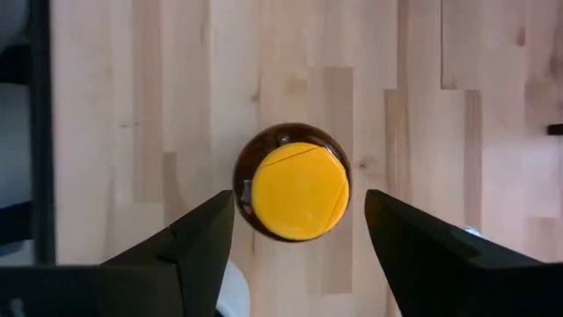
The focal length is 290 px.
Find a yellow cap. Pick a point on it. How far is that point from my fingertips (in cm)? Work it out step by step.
Where the fingertips would meet: pixel (307, 207), depth ≈ 10.9 cm
Yellow cap: pixel (300, 181), depth ≈ 13.5 cm
Forward = object depth - fingertip depth = 13.5 - 10.9 = 2.6 cm
Right of the fingertips ≈ -0.1 cm
Down from the fingertips ≈ -0.8 cm
Distance = sqrt(forward^2 + right^2 + down^2) = sqrt(2.6^2 + (-0.1)^2 + (-0.8)^2) = 2.7 cm
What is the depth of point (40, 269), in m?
0.035
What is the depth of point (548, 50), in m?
0.281
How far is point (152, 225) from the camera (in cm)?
26.6
